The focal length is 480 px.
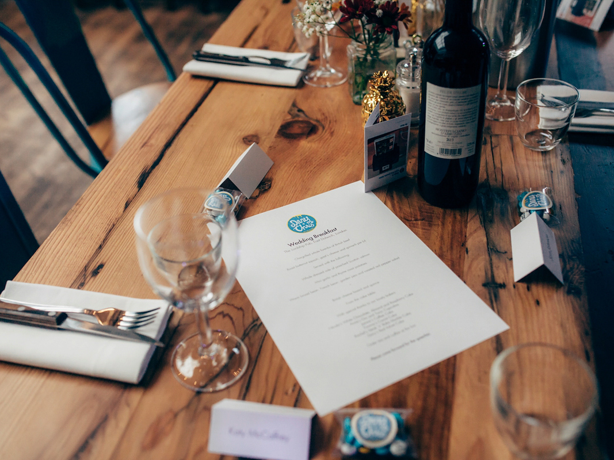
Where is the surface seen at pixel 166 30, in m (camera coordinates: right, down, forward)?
(-1.02, -1.44, 3.47)

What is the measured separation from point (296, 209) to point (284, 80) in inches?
17.2

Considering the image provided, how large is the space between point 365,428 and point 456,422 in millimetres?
102

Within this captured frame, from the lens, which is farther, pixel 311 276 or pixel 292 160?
pixel 292 160

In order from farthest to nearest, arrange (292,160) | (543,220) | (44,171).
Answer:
(44,171)
(292,160)
(543,220)

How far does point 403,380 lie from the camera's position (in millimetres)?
550

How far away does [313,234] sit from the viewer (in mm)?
749

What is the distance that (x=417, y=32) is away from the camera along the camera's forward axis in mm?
1132

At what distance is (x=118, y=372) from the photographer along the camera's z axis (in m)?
0.56

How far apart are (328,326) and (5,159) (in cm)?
245

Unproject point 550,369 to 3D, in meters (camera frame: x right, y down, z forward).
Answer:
(0.25, 0.15, 0.50)

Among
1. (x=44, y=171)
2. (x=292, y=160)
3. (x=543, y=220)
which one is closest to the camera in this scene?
(x=543, y=220)

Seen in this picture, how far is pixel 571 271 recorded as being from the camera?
66 cm

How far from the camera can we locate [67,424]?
1.76ft

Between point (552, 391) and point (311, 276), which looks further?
point (311, 276)

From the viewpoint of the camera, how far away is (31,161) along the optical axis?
2.43m

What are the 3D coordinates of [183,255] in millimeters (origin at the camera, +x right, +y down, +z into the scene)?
(-168, 34, 650)

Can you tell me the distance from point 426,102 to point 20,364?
0.63 metres

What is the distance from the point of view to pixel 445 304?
0.63 m

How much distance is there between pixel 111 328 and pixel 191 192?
20cm

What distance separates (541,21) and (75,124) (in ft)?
3.57

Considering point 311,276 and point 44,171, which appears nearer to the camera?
point 311,276

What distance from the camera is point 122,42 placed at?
3.42m
